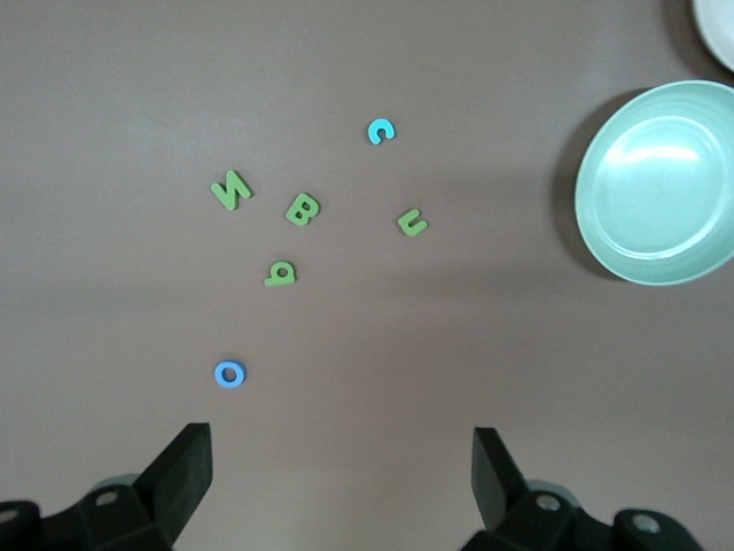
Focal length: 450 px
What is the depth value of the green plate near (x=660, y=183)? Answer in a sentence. The green plate near (x=660, y=183) has a depth from the camera of 0.456 meters.
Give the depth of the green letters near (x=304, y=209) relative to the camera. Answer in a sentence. Looking through the camera, the green letters near (x=304, y=209) is about 0.460 meters away.
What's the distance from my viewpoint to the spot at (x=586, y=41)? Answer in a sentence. Looking through the camera, the spot at (x=586, y=41) is about 0.424 meters away.
